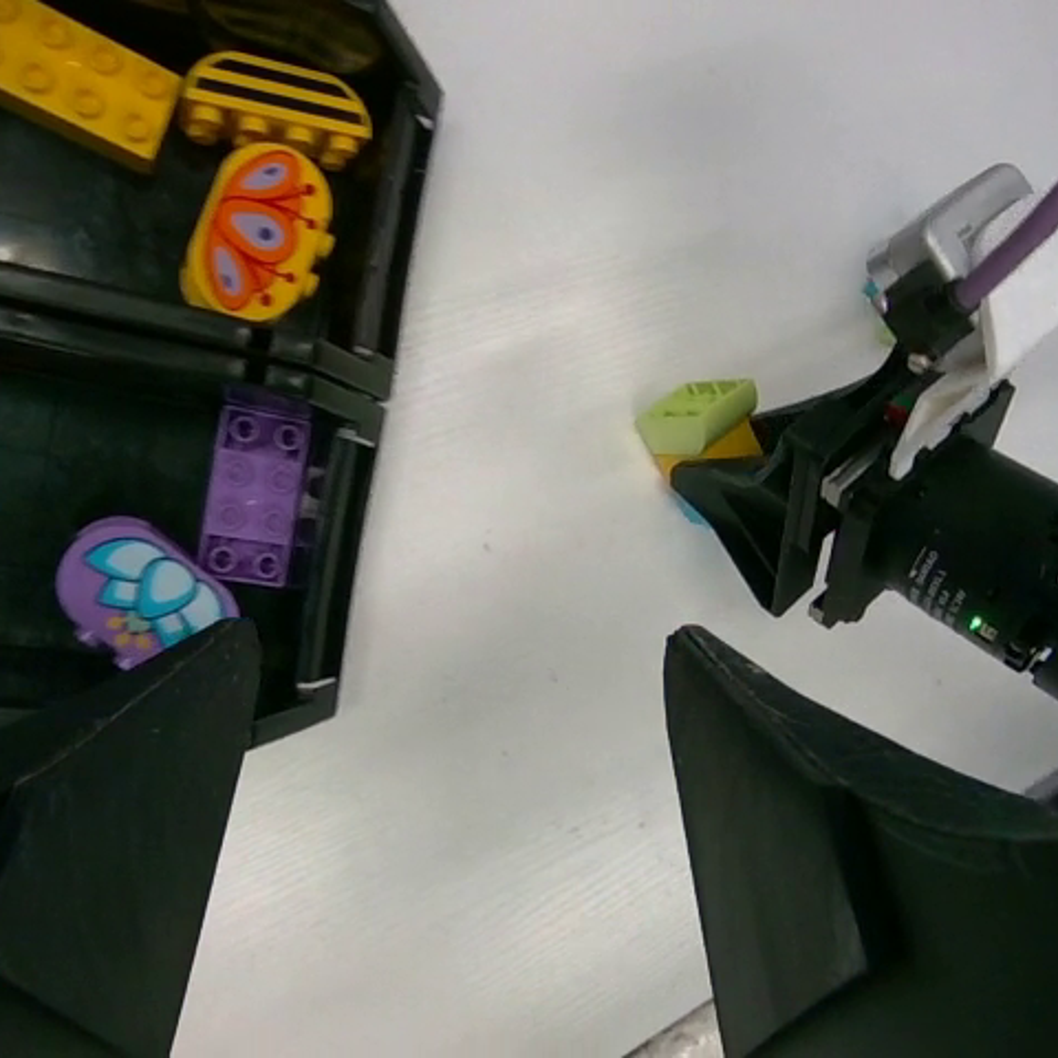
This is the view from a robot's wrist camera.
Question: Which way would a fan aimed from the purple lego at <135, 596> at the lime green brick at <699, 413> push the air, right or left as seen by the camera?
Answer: right

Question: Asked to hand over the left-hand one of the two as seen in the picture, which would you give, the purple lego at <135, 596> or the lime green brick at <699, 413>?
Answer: the purple lego

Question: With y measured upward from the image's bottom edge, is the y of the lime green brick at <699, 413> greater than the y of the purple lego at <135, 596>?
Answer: yes

